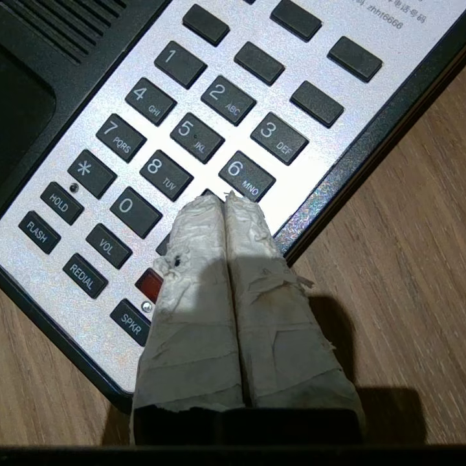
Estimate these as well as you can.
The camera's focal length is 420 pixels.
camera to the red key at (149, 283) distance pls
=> 13 cm
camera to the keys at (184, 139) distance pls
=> 13 cm
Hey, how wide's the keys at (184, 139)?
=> 1 cm
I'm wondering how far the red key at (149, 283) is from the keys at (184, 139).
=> 5 cm
